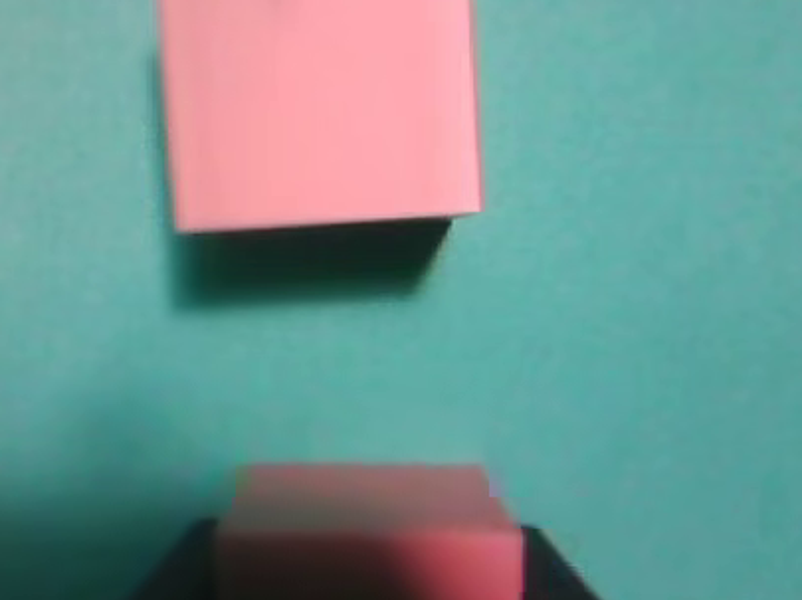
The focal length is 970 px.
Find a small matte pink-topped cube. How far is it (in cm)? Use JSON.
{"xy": [315, 10], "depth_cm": 9.2}
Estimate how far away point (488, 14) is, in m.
0.118
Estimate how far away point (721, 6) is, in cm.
11.7
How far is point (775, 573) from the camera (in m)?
0.121
